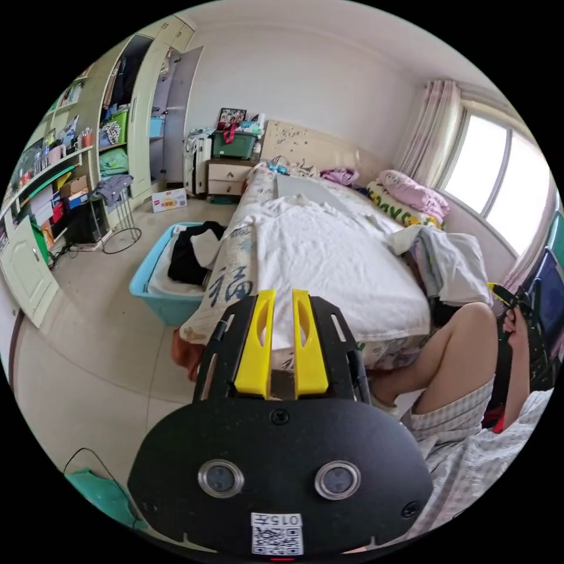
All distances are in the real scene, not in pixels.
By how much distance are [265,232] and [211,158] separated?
6.320 ft

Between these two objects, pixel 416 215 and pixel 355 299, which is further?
pixel 416 215

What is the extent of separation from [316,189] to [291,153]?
1.181 m

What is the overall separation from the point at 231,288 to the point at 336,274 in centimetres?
26.2

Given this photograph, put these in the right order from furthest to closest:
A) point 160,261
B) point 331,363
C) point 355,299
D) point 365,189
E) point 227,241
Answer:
1. point 365,189
2. point 160,261
3. point 227,241
4. point 355,299
5. point 331,363

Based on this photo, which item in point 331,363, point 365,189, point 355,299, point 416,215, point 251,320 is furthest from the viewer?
point 365,189

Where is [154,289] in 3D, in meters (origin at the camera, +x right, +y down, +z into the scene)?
(-0.538, 0.009, 0.565)

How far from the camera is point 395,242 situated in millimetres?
714

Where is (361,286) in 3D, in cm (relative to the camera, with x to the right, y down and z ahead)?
(20.2, -0.2, 40.4)

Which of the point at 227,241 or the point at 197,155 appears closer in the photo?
the point at 227,241

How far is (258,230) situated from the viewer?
48.7 centimetres

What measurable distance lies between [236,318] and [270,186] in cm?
118.7

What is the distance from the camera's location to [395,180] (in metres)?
1.351

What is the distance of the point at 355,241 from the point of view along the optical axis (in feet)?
1.957

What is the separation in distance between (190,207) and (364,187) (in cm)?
236.7

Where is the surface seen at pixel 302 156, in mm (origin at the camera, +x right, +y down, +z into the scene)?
(264, -1800, 1848)

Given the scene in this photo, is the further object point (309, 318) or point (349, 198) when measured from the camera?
point (349, 198)

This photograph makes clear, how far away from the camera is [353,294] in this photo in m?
0.378

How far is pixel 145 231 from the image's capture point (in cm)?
120.5

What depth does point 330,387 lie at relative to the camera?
0.198 feet

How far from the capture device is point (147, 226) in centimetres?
125.2

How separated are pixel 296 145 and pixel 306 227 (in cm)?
206.5

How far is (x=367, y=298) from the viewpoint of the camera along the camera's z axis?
0.385m
